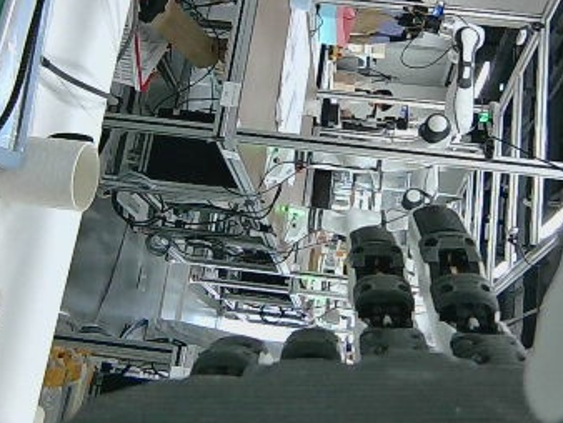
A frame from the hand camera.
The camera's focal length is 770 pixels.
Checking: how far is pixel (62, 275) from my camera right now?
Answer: Maybe 114.8 centimeters.
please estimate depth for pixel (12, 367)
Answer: Depth: 102.3 centimeters.
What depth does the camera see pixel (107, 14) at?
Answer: About 116.5 centimeters.
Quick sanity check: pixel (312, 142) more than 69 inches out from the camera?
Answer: Yes.
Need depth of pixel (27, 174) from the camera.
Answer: Somewhere near 90.1 centimeters.
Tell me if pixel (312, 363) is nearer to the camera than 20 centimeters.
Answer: Yes.
